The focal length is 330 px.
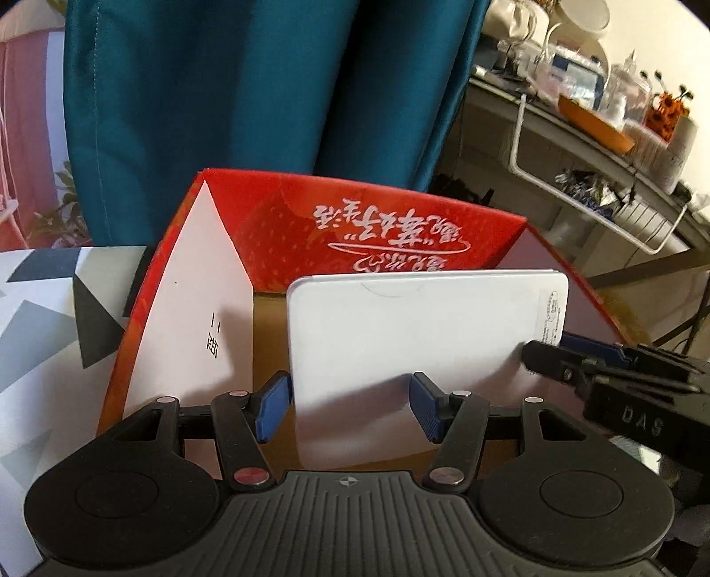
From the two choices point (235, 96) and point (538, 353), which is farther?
point (235, 96)

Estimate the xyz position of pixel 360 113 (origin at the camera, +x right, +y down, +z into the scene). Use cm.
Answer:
(1.0, -18.4, 29.5)

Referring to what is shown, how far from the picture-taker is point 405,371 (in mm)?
156

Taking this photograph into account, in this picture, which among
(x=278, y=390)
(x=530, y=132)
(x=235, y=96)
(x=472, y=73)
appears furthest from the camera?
(x=530, y=132)

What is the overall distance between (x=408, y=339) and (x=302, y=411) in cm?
6.0

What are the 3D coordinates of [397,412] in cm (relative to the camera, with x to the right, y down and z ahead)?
(2.4, 5.8, 16.0)

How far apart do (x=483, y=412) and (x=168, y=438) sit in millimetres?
86

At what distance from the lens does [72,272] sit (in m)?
0.273

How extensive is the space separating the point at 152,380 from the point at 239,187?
0.171 m

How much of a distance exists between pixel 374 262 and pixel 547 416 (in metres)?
0.234

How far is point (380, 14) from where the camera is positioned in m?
0.222

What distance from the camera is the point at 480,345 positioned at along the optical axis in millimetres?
165

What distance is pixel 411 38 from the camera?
23.8 cm

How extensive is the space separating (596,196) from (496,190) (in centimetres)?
49.8

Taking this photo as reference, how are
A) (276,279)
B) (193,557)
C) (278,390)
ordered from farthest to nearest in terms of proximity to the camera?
1. (276,279)
2. (278,390)
3. (193,557)

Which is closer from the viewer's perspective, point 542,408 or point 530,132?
point 542,408

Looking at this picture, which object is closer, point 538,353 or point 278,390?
point 278,390

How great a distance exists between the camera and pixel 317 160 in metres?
0.330

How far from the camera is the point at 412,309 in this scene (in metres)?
0.150

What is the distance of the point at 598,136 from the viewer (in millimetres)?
339

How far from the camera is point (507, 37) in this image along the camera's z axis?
33.6cm

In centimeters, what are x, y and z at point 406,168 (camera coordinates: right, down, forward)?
(6.4, -14.7, 35.2)

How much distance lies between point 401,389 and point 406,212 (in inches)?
6.56
